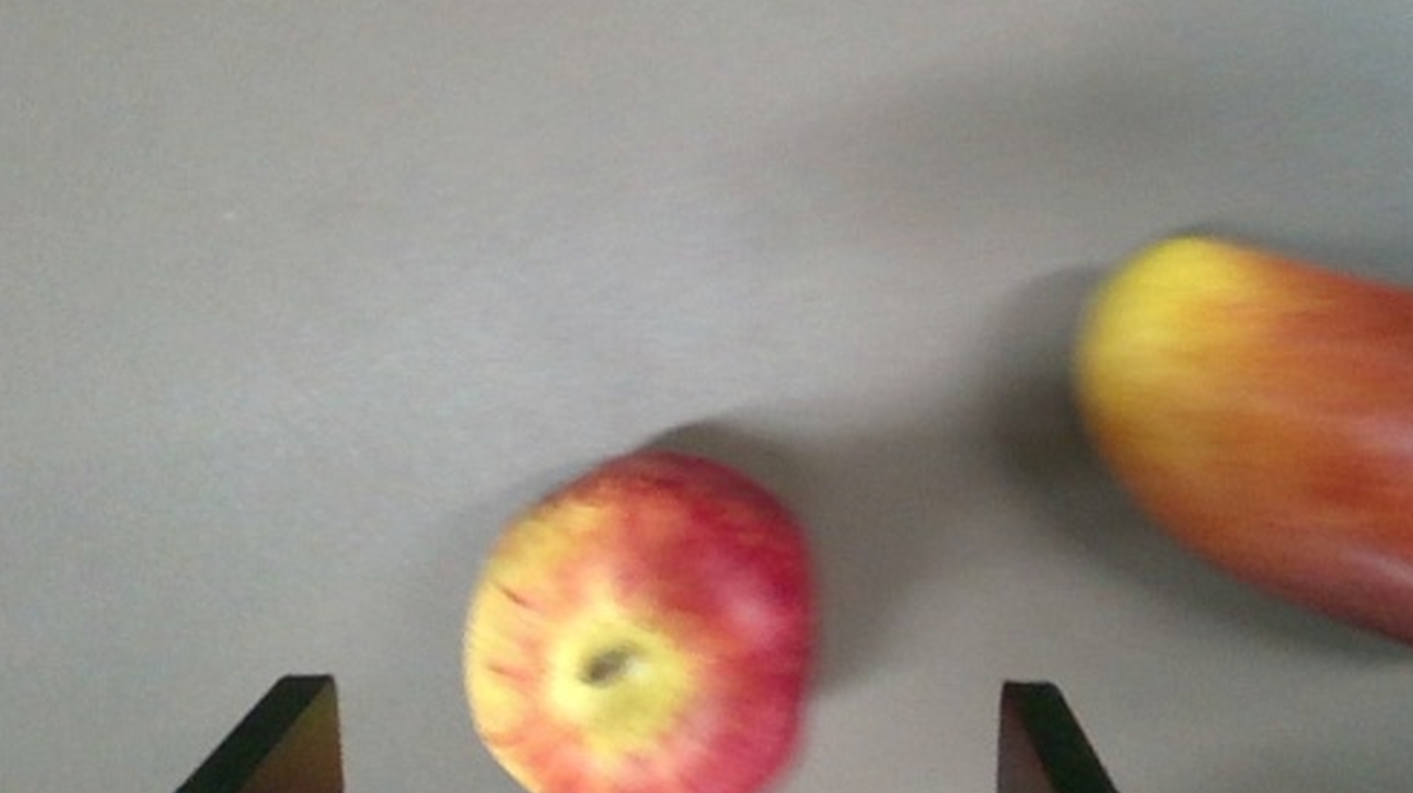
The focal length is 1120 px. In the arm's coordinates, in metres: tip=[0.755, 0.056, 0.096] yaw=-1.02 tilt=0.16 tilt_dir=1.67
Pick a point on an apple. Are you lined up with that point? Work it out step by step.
Apple: pixel (644, 607)
Going straight down, the gripper lands at: (709, 661)
Offset right in the image ≈ -0.011 m
Offset up in the image ≈ 0.010 m
Image right, in the arm's axes = (cos(yaw), sin(yaw)) = (cos(-1.02), sin(-1.02)) = (0.523, -0.852)
Image up, in the arm's axes = (-sin(yaw), cos(yaw)) = (0.852, 0.523)
Move = offset right × image right + offset up × image up = -0.011 × (0.523, -0.852) + 0.010 × (0.852, 0.523) = (0.003, 0.015) m
New position = tip + move = (0.755, 0.056) + (0.003, 0.015) = (0.758, 0.071) m
Length of the move = √(0.003² + 0.015²) = 0.015 m
Lined up (within 0.02 m)? 0.015 < 0.02, so yes
